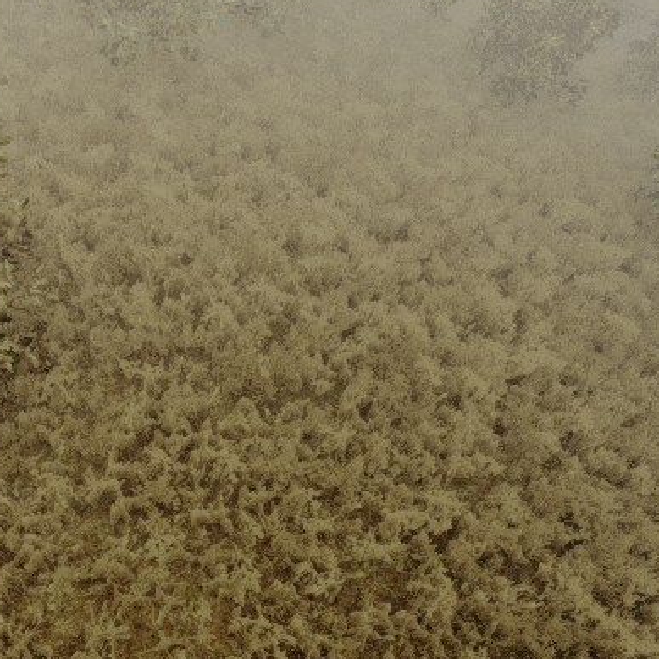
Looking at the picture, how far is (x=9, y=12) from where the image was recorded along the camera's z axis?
40.1 ft

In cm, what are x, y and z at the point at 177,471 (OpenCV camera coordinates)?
(-188, 175, 629)

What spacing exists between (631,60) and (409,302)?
1443 cm

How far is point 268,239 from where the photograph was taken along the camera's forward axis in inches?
354

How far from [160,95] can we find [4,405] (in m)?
8.14

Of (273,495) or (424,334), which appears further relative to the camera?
(424,334)

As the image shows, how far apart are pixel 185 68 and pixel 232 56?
1.28 meters

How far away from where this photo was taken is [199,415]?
7042mm

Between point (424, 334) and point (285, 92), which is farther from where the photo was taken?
point (285, 92)

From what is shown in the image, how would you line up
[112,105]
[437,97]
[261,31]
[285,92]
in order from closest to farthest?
[112,105] < [285,92] < [437,97] < [261,31]

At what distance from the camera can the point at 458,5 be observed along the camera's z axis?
21574mm

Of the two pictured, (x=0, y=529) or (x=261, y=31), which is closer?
(x=0, y=529)

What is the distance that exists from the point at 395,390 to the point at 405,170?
589 cm

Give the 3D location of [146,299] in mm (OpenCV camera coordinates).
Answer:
(-2625, -423, 7490)

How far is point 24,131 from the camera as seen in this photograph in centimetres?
972

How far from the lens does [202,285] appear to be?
839 cm

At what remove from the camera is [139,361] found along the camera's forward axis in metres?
7.02

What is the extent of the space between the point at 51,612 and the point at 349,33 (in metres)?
17.7

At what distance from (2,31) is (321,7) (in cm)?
935

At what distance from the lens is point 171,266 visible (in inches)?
341

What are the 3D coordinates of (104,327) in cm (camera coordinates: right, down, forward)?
(-329, -2, 752)

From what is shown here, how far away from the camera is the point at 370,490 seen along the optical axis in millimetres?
6900

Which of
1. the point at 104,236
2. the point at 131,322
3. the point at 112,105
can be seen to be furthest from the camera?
the point at 112,105
